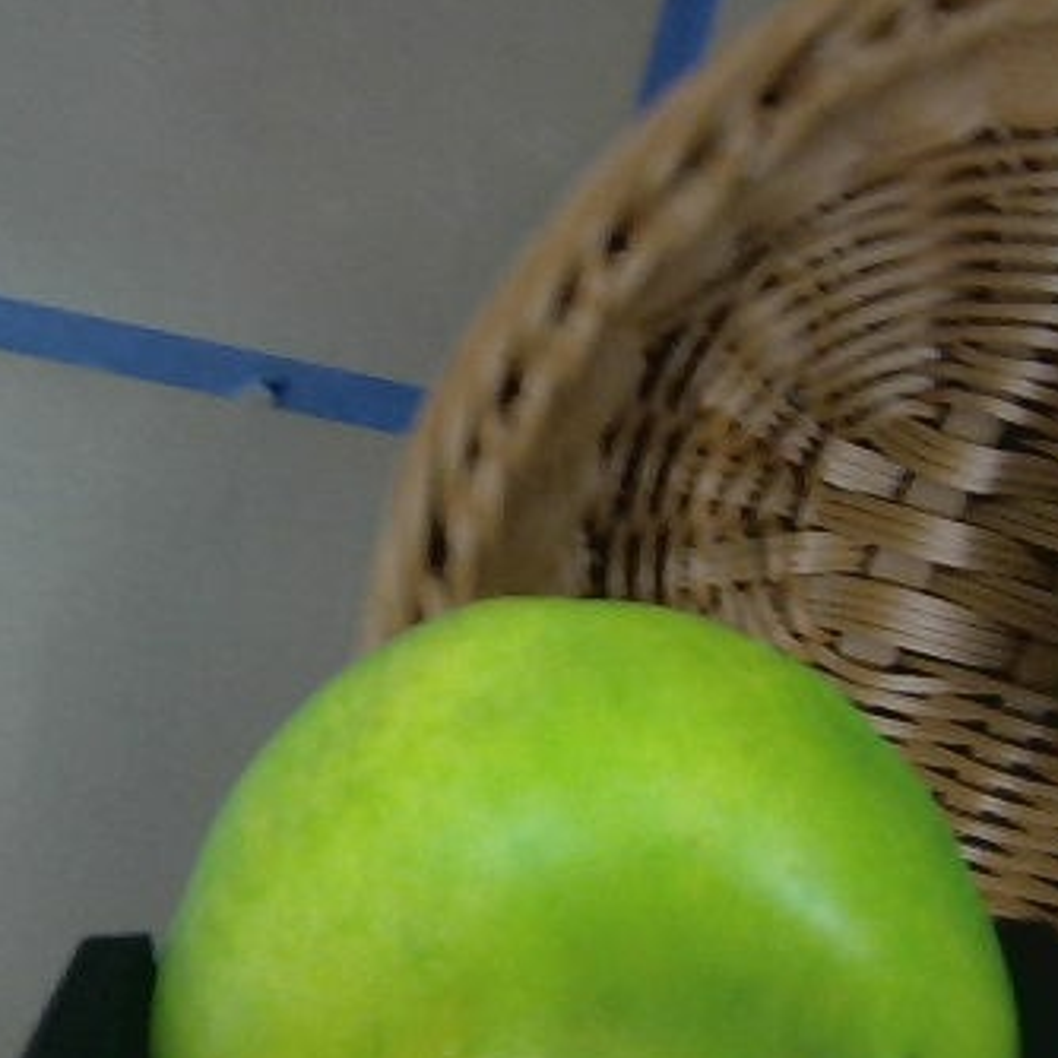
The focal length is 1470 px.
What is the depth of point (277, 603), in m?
0.288
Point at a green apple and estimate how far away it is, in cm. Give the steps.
Position in the image: (581, 910)
Endpoints: (185, 901), (980, 901)
Size in pixels = 980 − 185 = 795 px
Physical size ≈ 7.6 cm
Depth = focal length × physical size ÷ size in pixels = 1470 × 7.6 ÷ 795 = 14.1 cm
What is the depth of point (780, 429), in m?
0.265
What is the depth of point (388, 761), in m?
0.138
